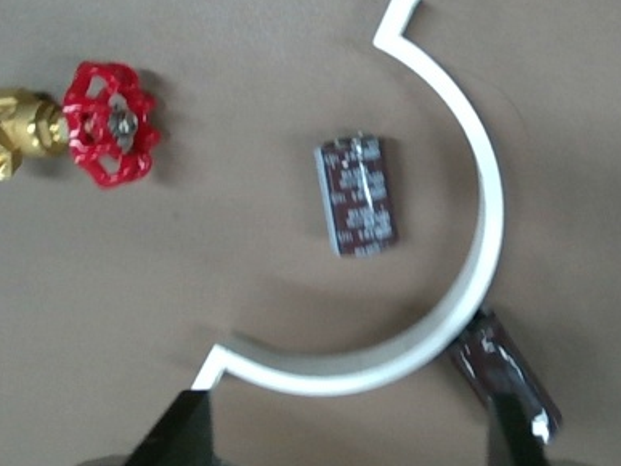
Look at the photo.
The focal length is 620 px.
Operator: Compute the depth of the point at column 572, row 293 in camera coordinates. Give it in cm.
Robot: ~27.4 cm
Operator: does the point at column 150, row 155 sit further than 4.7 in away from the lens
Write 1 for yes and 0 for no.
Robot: 1
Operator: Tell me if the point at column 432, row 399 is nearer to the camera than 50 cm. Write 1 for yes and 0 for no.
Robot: 1
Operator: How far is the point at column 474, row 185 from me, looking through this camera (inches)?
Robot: ~10.6 in
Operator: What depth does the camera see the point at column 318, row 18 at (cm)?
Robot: ~26.1 cm
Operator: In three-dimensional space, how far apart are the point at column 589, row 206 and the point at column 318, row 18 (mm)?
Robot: ~144 mm
